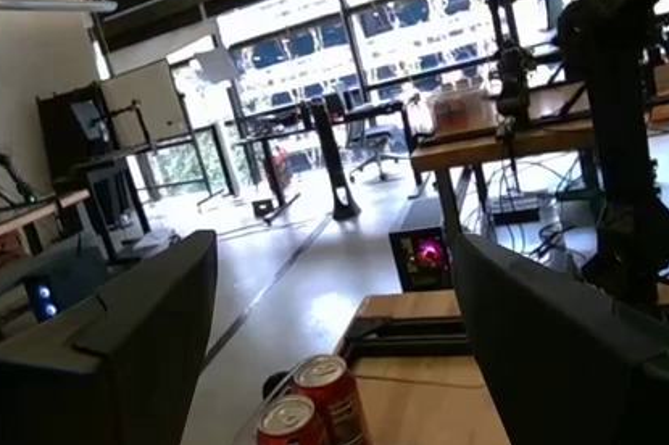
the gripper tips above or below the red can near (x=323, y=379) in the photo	above
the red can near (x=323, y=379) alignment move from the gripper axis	0.021 m right, 0.314 m down
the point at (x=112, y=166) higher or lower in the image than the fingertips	higher
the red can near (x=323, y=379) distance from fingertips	0.444 m
